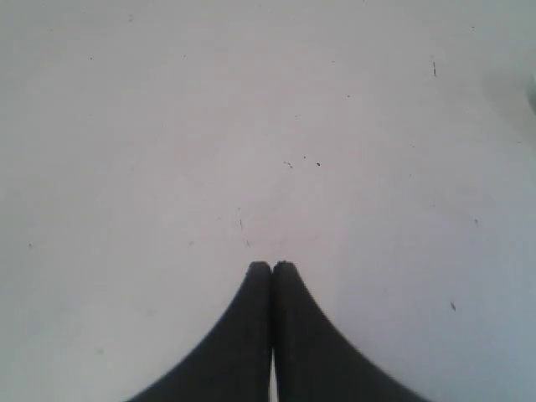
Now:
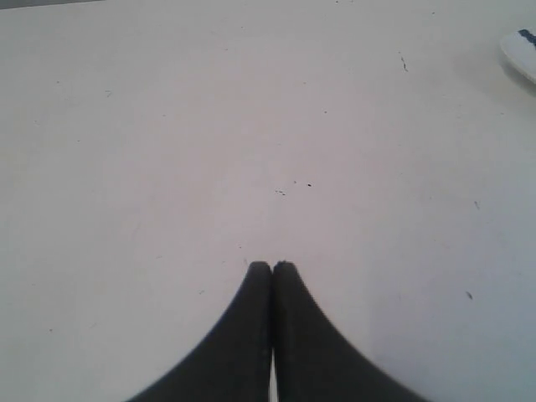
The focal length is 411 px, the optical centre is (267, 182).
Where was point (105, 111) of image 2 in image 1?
[121, 39]
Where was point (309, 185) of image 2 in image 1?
[318, 164]
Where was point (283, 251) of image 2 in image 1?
[281, 225]
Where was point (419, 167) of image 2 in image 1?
[428, 172]
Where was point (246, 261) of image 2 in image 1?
[242, 227]
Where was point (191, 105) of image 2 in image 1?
[212, 56]
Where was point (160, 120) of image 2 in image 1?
[177, 62]
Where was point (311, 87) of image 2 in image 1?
[337, 69]
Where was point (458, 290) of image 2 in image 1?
[444, 298]
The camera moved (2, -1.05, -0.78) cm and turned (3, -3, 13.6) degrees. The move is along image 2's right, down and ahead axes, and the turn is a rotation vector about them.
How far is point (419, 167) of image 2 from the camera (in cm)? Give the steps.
Match in image 1: (428, 172)
Lens distortion: small
Without the rotation = (428, 172) rotated by (-3, 3, -13.6) degrees = (448, 152)
Disparity in x = 448 - 419 = 29 px
Pixels from centre = 448 - 267 = 181 px
Depth = (focal length * move right - pixels from centre * move ahead) / disparity = (411 * 2 - 181 * (-0.78)) / 29 = (822 - (-141.18)) / 29 = 963.18 / 29 = 33.2 cm
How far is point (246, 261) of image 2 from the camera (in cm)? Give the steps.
Match in image 1: (242, 227)
Lens distortion: small
Without the rotation = (242, 227) rotated by (-3, 3, -13.6) degrees = (277, 251)
Disparity in x = 277 - 246 = 31 px
Pixels from centre = 277 - 267 = 10 px
Depth = (focal length * move right - pixels from centre * move ahead) / disparity = (411 * 2 - 10 * (-0.78)) / 31 = (822 - (-7.8)) / 31 = 829.8 / 31 = 26.8 cm
